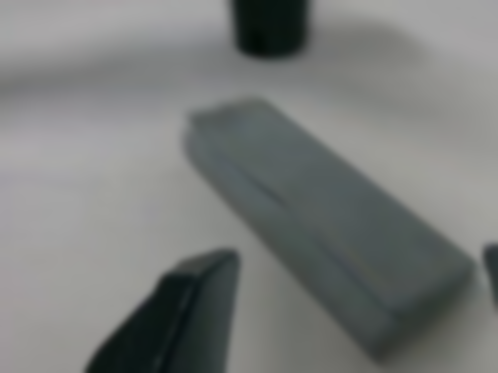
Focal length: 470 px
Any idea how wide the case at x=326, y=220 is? 52 mm
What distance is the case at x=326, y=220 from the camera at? 180 mm
